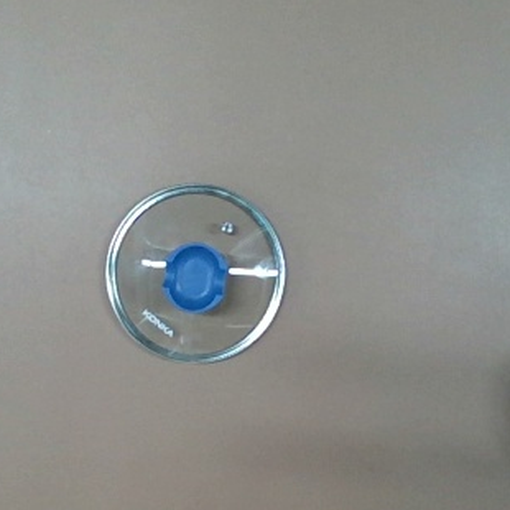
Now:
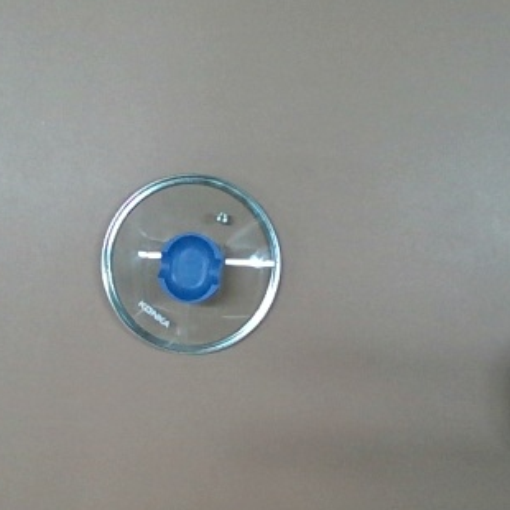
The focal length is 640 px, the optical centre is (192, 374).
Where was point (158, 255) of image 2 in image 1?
[163, 265]
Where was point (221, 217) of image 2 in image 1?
[226, 228]
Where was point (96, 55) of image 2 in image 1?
[103, 64]
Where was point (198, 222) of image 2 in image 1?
[203, 232]
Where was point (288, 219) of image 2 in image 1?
[293, 229]
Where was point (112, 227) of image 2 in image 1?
[117, 236]
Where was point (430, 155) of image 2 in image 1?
[434, 167]
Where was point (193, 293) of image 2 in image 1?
[197, 303]
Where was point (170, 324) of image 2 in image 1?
[173, 334]
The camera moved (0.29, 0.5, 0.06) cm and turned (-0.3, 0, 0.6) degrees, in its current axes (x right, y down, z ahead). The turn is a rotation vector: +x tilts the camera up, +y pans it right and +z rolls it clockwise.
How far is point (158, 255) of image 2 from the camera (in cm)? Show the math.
Same point in image 1: (163, 265)
Lens distortion: small
Corrected for the turn = (163, 265) rotated by (0.3, 0, -0.6) degrees = (162, 262)
Disparity in y = 262 - 255 = 7 px, too small to triangulate
Depth ≈ 61.9 cm
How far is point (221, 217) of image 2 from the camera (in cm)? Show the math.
Same point in image 1: (226, 228)
Lens distortion: small
Corrected for the turn = (226, 228) rotated by (0.3, 0, -0.6) degrees = (224, 224)
Disparity in y = 224 - 217 = 7 px, too small to triangulate
Depth ≈ 61.2 cm
